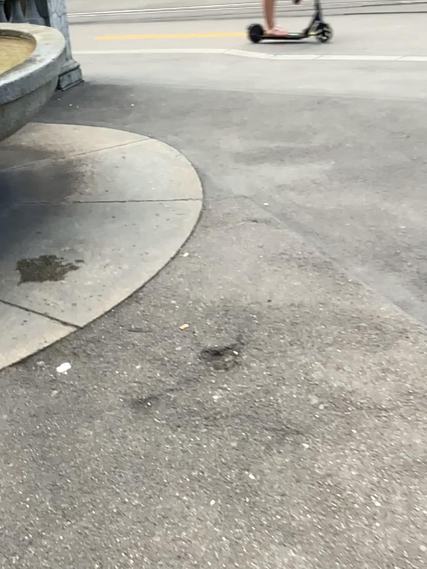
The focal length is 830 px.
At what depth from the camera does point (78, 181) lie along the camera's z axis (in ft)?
15.7

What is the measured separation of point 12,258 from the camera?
12.5 feet

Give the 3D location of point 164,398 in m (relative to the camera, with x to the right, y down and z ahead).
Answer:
(-0.16, 0.38, 2.76)

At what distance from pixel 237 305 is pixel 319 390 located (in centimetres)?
71

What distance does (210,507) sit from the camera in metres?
2.25

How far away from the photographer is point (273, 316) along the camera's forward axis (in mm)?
3270

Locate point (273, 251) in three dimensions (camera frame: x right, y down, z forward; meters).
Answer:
(0.27, -0.15, 3.86)

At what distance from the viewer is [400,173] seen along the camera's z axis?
15.4ft

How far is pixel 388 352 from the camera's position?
298cm

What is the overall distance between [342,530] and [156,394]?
86 cm

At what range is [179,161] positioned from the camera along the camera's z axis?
197 inches

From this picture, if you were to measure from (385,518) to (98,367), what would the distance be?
3.93 feet

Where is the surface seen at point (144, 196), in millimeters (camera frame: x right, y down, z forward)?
(-376, -478, 4541)

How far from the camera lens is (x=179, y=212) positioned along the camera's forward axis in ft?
14.2

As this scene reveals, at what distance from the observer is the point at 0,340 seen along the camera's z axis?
313cm
